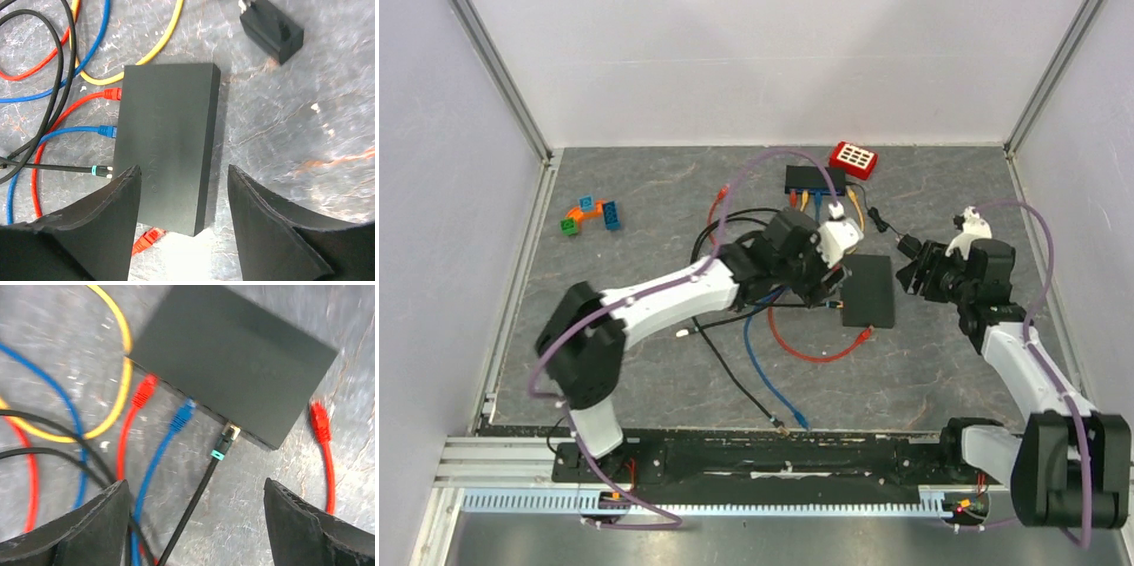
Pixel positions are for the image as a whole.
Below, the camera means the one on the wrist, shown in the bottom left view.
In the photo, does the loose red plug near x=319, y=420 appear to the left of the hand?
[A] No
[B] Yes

A

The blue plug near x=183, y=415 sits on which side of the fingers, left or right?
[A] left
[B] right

A

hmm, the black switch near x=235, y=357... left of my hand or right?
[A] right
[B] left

A

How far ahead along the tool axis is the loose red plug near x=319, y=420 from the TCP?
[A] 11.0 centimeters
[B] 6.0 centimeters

A

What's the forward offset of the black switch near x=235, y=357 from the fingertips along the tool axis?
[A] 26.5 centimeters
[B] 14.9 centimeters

B

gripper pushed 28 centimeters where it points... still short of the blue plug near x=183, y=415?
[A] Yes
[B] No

B

